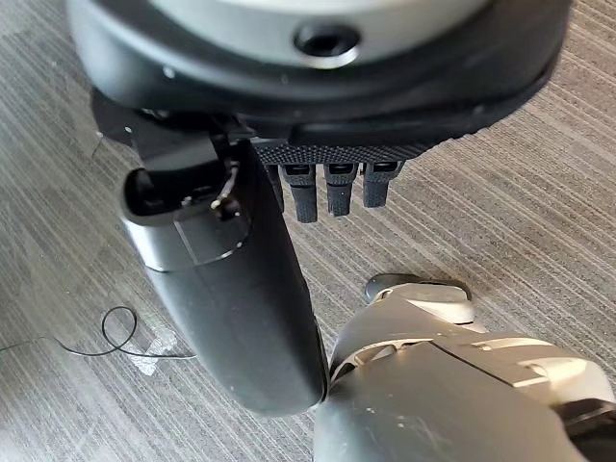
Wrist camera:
What is the direct line distance between the surface at 49,391 and the surface at 26,317? Answer in a sentence.
The surface at 49,391 and the surface at 26,317 are 24.3 centimeters apart.

dist the surface at 584,298 to the surface at 422,95? Answer in a sentence.
Taking depth into account, the surface at 584,298 and the surface at 422,95 are 62.2 centimeters apart.

The surface at 197,283 from the surface at 598,164, distance? Answer in a sentence.
Between the surface at 197,283 and the surface at 598,164, the distance is 67.9 centimeters.

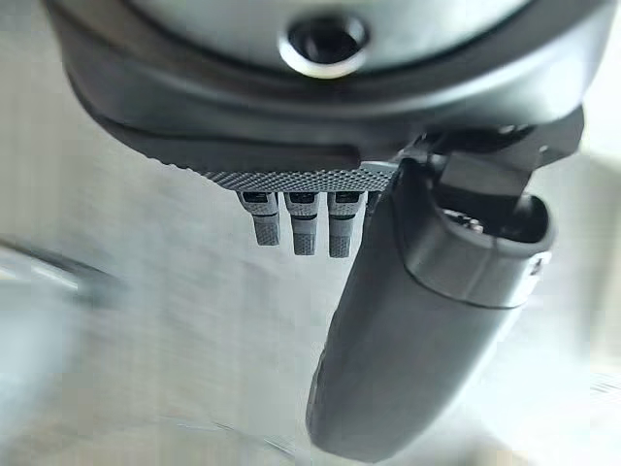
What is the direct line distance between the surface at 414,164 and the surface at 245,24? Answer in a sentence.
The surface at 414,164 and the surface at 245,24 are 4.0 centimeters apart.

dist the surface at 497,41 to the surface at 437,70? Answer in a sentence.
Taking depth into account, the surface at 497,41 and the surface at 437,70 are 0.9 centimeters apart.

The surface at 114,284 from the surface at 444,361, distance? Answer in a sentence.
Between the surface at 114,284 and the surface at 444,361, the distance is 61.2 centimeters.

